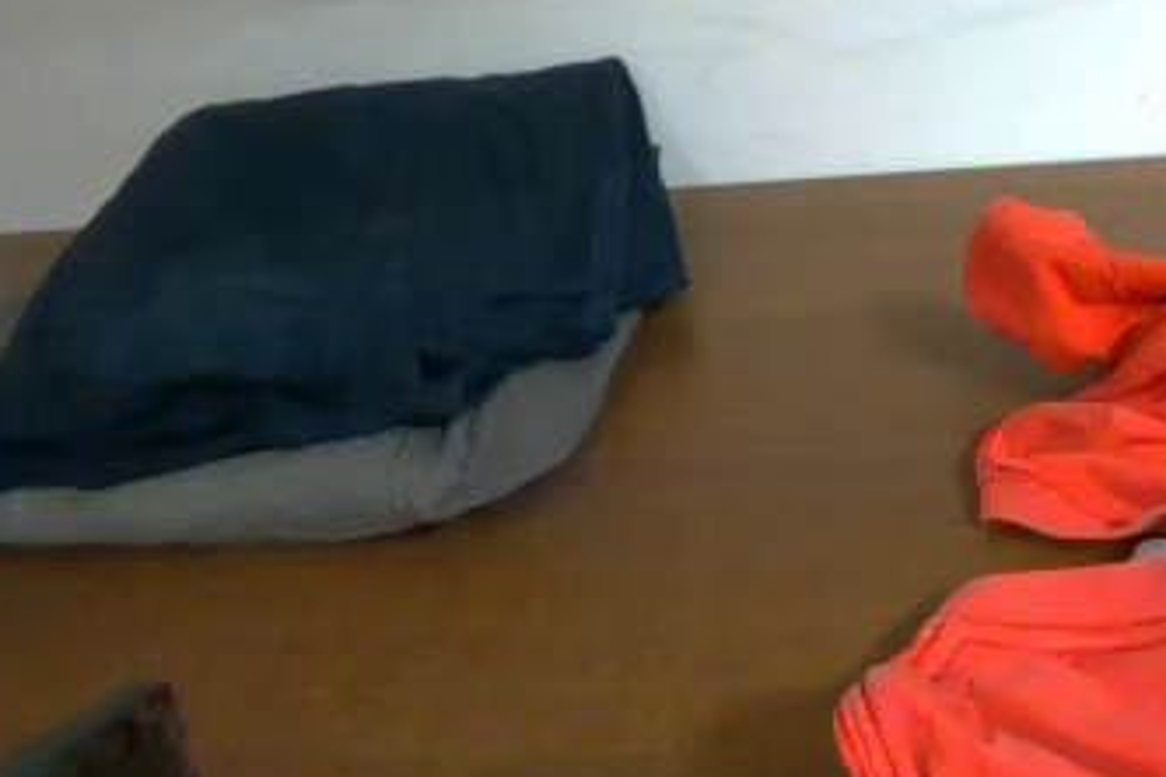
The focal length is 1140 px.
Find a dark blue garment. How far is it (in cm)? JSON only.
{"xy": [355, 246], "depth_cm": 46.8}
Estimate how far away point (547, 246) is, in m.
0.475
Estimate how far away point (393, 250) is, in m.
0.464
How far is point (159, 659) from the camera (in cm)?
35.0
